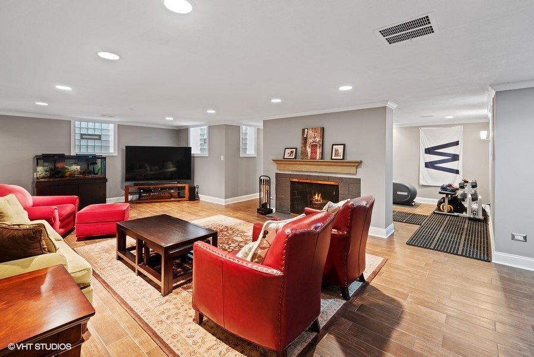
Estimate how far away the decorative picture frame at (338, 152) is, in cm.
425.4
